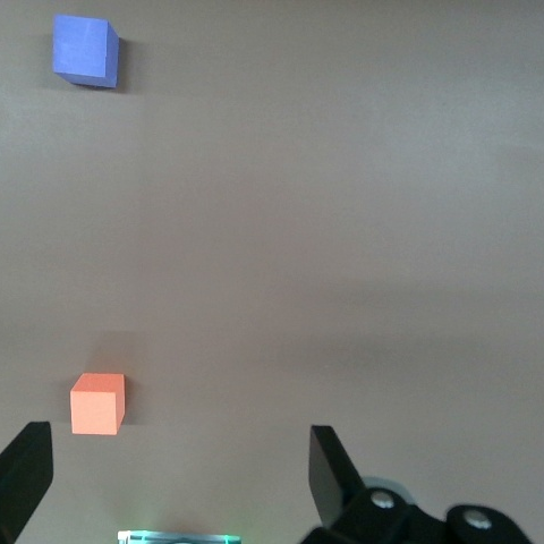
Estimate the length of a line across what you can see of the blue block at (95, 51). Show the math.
True size ≈ 7.4 cm
Opposite edges: (54, 47), (118, 54)
Apparent size = √((118 - 54)² + (54 - 47)²) = 64 px
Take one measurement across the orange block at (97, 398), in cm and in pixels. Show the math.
True size ≈ 7.9 cm
Opposite edges: (97, 374), (97, 433)
Apparent size = 433 - 374 = 59 px
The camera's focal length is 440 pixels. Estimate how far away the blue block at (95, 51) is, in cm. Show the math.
Depth = focal length × true size / apparent size = 440 × 7.4 / 64 = 50.9 cm
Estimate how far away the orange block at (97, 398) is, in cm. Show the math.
Depth = focal length × true size / apparent size = 440 × 7.9 / 59 = 58.9 cm
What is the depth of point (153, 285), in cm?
60.7
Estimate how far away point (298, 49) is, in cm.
54.4
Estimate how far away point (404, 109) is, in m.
0.560
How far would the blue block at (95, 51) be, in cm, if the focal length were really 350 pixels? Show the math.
Depth = focal length × true size / apparent size = 350 × 7.4 / 64 = 40.5 cm
